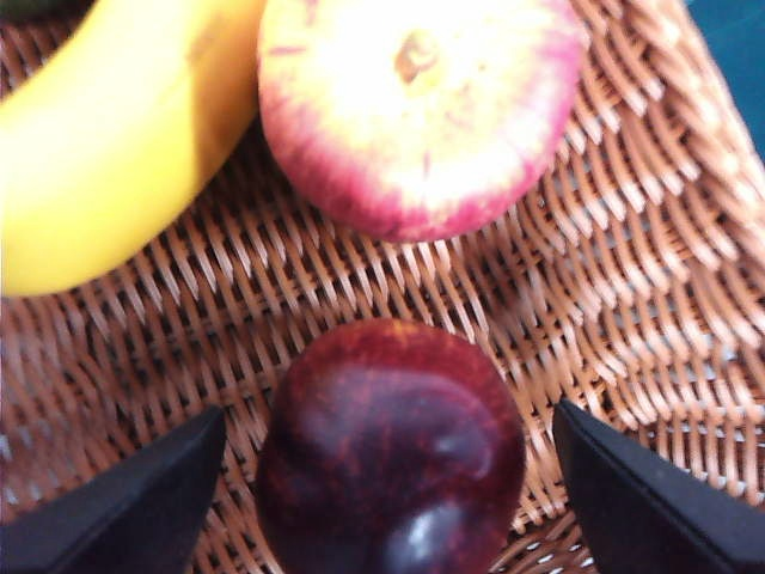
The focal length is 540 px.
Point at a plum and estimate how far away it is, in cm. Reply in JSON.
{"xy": [391, 449], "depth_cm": 9.9}
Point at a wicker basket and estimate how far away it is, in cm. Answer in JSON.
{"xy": [622, 275], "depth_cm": 14.8}
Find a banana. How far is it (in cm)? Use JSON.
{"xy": [114, 144], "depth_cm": 10.7}
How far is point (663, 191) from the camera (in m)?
0.131
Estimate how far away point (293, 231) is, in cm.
16.3
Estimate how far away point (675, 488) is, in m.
0.083
